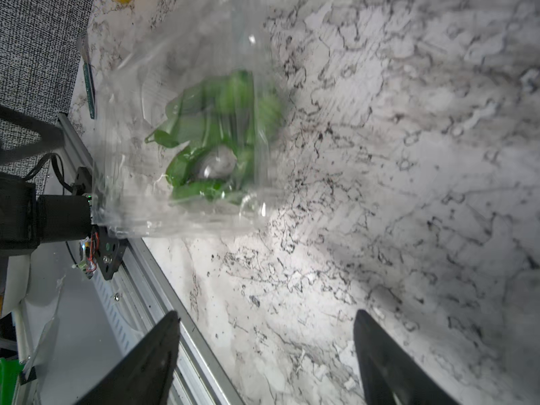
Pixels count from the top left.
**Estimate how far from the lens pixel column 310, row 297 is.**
Approximately 15.8 centimeters

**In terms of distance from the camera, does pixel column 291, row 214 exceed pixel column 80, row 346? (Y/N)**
N

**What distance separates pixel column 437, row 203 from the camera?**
Approximately 12.1 centimeters

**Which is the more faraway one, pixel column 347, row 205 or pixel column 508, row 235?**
Pixel column 347, row 205

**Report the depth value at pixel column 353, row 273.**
Approximately 14.3 centimeters

